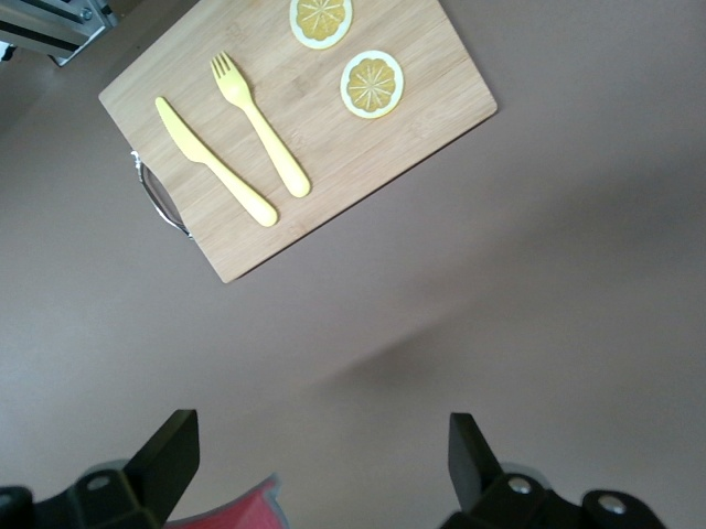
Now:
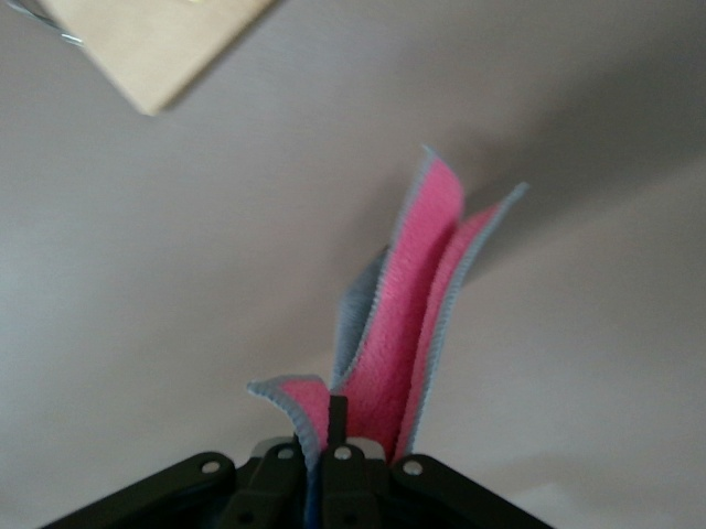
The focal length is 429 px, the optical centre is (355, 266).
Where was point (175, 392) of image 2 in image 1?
[197, 484]
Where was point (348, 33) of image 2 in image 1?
[357, 250]
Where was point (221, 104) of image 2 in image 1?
[273, 280]
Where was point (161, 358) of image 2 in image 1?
hidden
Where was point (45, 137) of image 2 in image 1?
[155, 286]
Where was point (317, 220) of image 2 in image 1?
[326, 361]
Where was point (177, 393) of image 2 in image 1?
[198, 485]
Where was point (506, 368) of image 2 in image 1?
hidden
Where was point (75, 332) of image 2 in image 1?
[132, 424]
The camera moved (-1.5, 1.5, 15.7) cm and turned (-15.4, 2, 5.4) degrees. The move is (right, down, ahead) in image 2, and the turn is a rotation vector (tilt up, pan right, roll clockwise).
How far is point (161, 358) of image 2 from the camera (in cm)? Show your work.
Same point in image 1: hidden, so can't triangulate
Depth by eye ≈ 43.2 cm
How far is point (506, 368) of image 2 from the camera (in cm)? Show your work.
Same point in image 1: hidden, so can't triangulate
Depth by eye ≈ 39.1 cm
